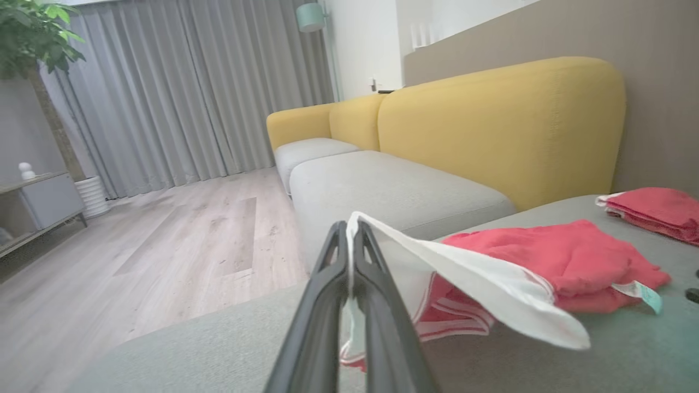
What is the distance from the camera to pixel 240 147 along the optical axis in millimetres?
3362

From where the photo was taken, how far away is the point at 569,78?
0.65m

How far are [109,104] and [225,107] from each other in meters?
1.21

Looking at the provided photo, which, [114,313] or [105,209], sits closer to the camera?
[114,313]

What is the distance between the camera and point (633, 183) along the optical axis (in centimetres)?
75.3

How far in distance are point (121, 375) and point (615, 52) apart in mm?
1297

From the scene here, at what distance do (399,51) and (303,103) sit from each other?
1938mm

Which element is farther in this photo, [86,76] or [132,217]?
[86,76]

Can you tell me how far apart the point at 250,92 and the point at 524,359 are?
3.63 metres

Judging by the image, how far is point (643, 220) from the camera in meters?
0.41

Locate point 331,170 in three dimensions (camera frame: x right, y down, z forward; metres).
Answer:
(-0.084, -0.173, 1.201)

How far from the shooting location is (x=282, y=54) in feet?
10.54

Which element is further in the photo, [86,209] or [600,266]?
[86,209]

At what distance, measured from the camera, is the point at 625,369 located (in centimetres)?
22.3

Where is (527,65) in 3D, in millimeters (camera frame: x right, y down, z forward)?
(517, -418, 757)

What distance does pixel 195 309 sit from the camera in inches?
38.99

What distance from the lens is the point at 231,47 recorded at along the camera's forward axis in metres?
3.03
